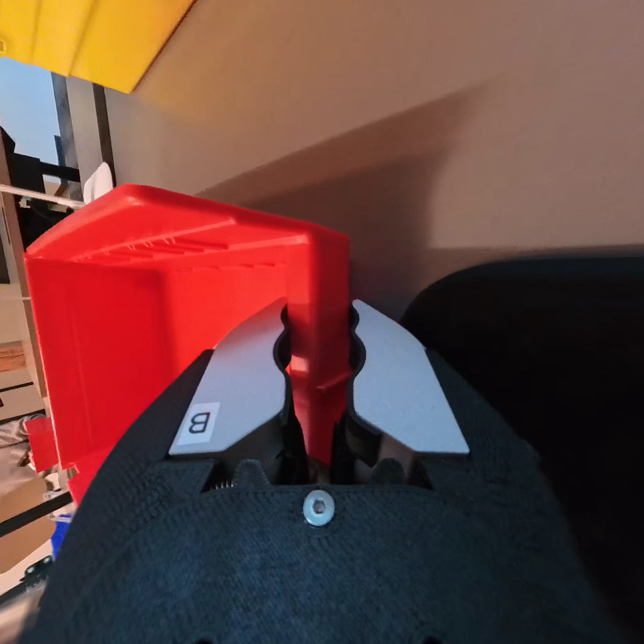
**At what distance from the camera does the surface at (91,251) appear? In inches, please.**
7.5 inches, roughly.

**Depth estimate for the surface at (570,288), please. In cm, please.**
8.4 centimetres.

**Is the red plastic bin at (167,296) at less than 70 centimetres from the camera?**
yes

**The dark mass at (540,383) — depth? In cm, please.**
I'd say 9.0 centimetres.

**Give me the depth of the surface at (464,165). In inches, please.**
Roughly 4.3 inches.

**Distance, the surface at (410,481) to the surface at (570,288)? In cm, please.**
Best guess: 7.6 centimetres.

